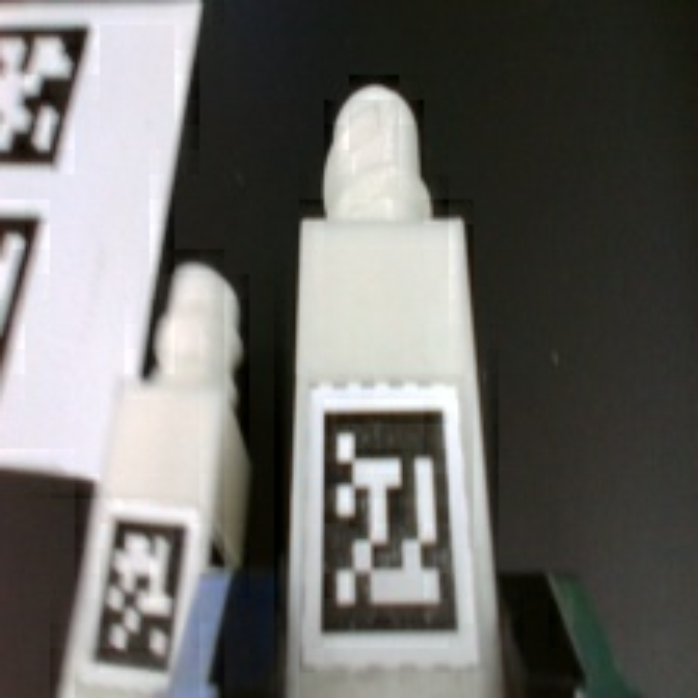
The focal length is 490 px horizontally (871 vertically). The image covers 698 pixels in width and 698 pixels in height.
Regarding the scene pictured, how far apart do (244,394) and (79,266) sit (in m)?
0.072

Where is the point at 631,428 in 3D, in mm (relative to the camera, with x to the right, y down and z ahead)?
(86, 15, 154)

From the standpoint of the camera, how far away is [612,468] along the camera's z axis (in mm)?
151

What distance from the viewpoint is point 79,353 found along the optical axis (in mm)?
172

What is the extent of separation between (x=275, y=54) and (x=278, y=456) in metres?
0.105

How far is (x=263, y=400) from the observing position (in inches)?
6.42

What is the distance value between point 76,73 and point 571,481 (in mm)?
215

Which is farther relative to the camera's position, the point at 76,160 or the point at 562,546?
the point at 76,160

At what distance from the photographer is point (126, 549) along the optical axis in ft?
0.395

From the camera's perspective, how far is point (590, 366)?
0.527ft

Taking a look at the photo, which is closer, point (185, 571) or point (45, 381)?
point (185, 571)

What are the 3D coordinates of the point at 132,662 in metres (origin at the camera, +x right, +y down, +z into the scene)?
(-0.051, 0.041, 0.113)

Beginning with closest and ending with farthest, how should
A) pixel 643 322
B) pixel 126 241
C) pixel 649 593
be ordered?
pixel 649 593 → pixel 643 322 → pixel 126 241

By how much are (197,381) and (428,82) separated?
4.66 inches

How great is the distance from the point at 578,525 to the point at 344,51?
137 mm

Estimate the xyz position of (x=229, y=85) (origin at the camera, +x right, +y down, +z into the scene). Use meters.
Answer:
(-0.052, -0.061, 0.206)

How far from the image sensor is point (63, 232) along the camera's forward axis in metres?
0.187

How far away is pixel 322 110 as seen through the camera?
0.653 feet

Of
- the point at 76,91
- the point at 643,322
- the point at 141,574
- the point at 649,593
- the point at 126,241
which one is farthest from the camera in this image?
the point at 76,91

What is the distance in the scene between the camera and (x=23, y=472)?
16.0 cm

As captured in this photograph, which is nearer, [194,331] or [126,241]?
[194,331]

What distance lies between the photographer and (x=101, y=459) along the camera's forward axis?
0.524 ft

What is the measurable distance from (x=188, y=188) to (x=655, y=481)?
0.560 ft
